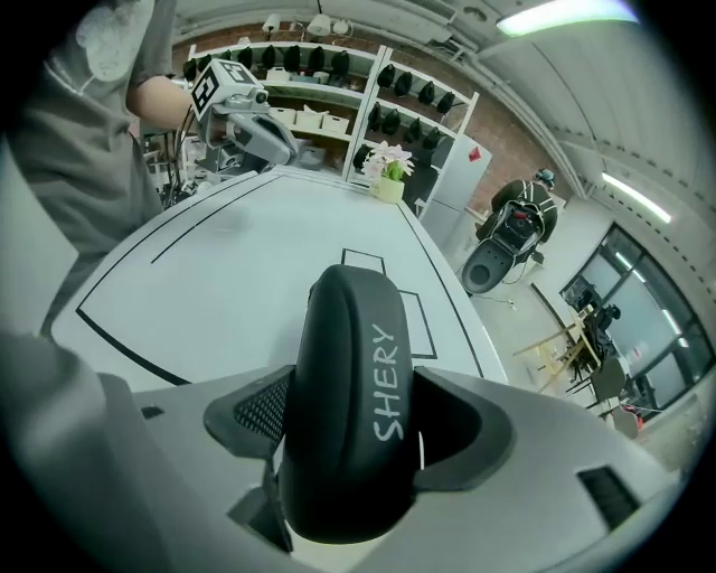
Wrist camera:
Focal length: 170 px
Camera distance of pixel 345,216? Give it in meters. It's about 0.36 meters away.
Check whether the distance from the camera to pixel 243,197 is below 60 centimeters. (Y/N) Y
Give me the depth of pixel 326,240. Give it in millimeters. It's roughly 270 millimeters from the lens.
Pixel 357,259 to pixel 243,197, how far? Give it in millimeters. Straight line: 316 millimeters.
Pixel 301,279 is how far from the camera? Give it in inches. 8 inches, roughly.
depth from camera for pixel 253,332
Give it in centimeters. Its depth is about 13 centimeters.
